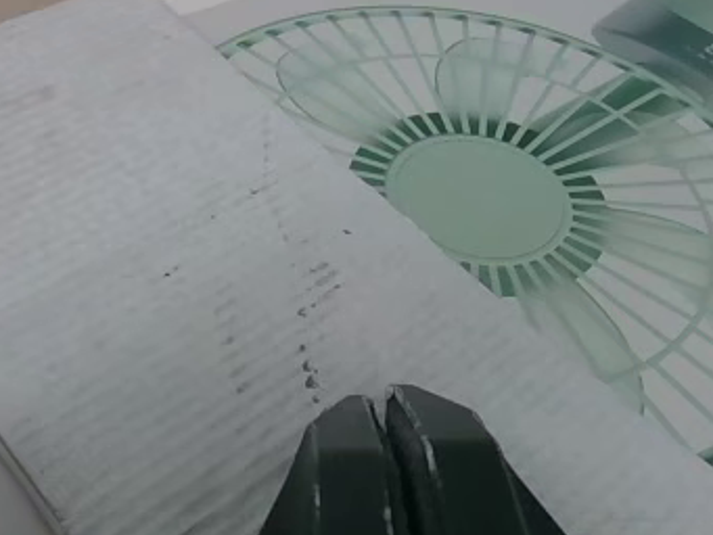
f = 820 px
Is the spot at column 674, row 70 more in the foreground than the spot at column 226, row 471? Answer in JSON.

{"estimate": false}

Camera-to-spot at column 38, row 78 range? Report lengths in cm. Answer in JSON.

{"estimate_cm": 14.5}

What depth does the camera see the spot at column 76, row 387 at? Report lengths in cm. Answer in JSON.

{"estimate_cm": 10.4}

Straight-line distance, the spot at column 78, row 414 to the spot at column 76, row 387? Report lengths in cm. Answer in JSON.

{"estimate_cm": 0.4}

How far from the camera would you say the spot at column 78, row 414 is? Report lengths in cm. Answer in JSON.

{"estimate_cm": 10.1}

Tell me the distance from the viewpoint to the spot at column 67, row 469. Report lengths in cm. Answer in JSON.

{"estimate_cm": 9.5}

